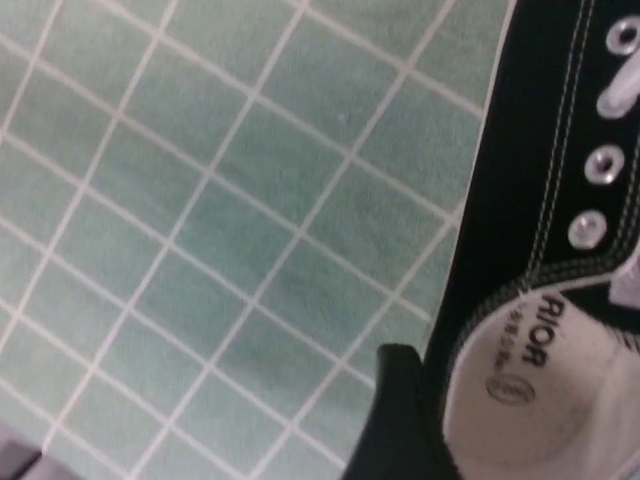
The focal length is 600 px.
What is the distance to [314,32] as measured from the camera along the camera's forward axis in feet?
0.727

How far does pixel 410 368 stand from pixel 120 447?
8.29 inches

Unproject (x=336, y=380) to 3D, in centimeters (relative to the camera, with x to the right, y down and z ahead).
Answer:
(0.7, 5.7, 24.5)

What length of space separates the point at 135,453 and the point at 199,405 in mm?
45

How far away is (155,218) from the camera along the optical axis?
249 millimetres

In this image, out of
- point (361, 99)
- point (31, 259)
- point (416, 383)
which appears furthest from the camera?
point (31, 259)

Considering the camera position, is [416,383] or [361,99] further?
[361,99]

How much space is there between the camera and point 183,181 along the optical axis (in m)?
0.243

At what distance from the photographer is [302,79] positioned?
0.739 feet

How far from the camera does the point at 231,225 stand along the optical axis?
24.2 cm

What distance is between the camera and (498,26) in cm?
20.7

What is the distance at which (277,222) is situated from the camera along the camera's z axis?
23.7cm

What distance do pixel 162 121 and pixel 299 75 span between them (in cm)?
5.9

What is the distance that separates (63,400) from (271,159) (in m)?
0.156

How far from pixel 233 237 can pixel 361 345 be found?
67mm

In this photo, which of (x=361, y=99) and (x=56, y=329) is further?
(x=56, y=329)

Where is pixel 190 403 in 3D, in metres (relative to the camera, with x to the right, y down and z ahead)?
(-0.057, 0.072, 0.264)

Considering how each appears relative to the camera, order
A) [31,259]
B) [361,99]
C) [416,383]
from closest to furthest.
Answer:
[416,383], [361,99], [31,259]

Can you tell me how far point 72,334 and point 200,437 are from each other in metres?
0.075

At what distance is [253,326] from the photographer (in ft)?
0.816

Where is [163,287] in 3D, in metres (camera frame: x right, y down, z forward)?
(-0.067, 0.020, 0.254)

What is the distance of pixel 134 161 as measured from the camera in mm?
247
